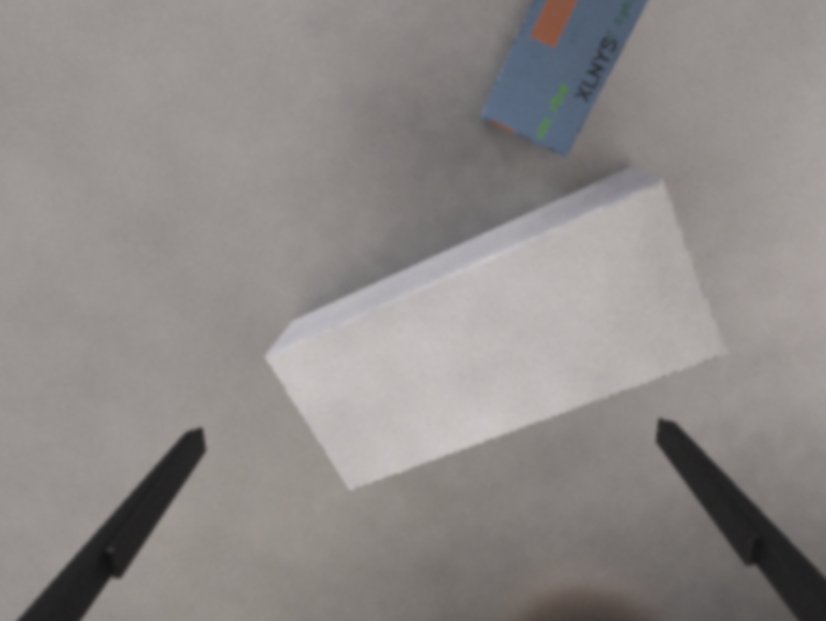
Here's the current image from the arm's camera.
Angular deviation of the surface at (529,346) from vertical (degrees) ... 90
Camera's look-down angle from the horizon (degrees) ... 67
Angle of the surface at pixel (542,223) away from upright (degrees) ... 1
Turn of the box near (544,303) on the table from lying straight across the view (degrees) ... 27
